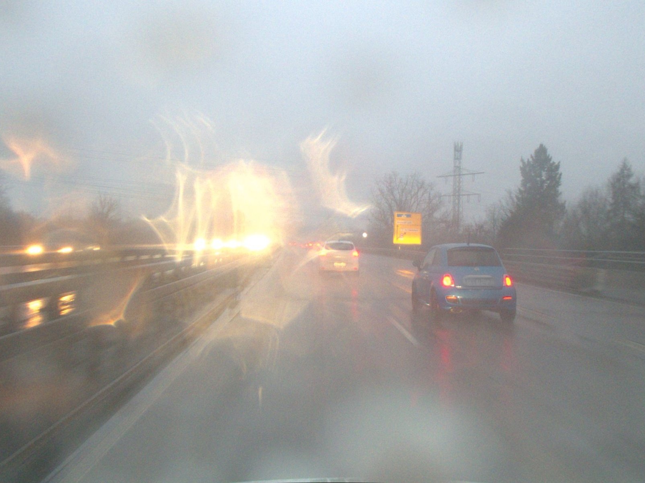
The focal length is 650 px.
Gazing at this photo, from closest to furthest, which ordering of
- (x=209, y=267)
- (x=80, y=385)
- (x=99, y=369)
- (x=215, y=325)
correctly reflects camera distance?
(x=80, y=385) < (x=99, y=369) < (x=215, y=325) < (x=209, y=267)

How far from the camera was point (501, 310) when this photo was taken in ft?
38.1

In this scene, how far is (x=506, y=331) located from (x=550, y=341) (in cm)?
79

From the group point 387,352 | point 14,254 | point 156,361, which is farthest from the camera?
point 387,352

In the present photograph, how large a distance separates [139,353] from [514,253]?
22.6 ft

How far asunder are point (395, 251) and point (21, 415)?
66.5 m

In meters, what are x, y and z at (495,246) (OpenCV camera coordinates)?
(3.15, 0.08, 11.83)

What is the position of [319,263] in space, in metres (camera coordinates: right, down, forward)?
(-0.12, 0.83, 26.03)

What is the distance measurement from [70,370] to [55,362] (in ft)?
0.94

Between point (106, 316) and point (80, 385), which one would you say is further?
point (106, 316)

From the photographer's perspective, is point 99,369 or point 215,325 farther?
point 215,325

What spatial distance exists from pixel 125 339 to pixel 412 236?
6293 cm

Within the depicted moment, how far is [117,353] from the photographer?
8064 millimetres

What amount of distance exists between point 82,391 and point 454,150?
2620 inches

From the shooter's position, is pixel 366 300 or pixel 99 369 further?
pixel 366 300

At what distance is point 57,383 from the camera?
250 inches

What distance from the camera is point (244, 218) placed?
3463cm

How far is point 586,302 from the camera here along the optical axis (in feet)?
37.2

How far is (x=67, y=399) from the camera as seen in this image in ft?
19.0

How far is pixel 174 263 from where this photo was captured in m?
21.5

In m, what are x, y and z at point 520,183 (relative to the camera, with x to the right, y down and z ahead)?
(3.56, -1.00, 11.70)

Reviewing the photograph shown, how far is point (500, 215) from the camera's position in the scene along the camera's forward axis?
38.4 feet

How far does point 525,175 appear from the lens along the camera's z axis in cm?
1169
